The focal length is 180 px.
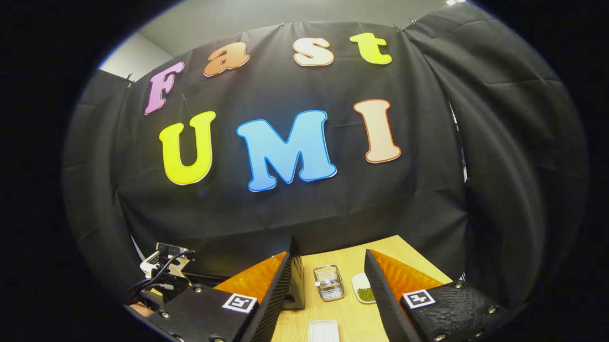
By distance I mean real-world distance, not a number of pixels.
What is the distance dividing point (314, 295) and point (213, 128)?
76.0 cm

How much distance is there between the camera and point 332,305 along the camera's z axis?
1.171 ft

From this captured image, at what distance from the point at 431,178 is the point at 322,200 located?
19.97 inches

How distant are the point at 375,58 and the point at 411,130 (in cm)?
44.2

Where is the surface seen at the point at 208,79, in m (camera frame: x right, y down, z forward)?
(-0.440, -0.465, 0.604)

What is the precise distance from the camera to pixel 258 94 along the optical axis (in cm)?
62.8

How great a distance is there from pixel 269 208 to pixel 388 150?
54.5 centimetres

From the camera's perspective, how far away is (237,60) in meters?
0.610

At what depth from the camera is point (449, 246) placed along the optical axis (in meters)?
0.578

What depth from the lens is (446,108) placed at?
2.032 ft

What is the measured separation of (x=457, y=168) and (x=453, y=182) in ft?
0.255

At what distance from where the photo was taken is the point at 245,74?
0.618m

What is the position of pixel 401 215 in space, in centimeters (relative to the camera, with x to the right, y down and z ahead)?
(42.9, 22.3, 67.9)

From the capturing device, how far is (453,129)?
24.26 inches

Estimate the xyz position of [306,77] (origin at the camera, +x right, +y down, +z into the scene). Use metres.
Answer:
(-0.001, -0.440, 0.639)

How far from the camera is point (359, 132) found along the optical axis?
2.164ft

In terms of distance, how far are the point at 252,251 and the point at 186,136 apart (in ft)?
1.875

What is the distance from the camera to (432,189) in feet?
2.122
